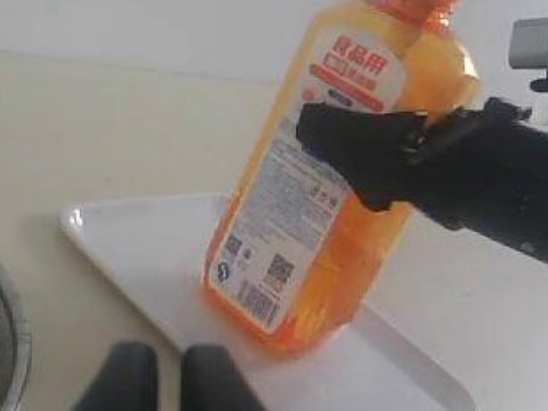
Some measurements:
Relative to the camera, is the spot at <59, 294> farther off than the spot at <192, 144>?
No
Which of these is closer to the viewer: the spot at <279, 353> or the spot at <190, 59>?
The spot at <279, 353>
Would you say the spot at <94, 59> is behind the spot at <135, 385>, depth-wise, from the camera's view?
Yes
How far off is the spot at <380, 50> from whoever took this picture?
41.1 centimeters
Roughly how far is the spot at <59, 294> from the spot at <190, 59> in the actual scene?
47.1 centimeters
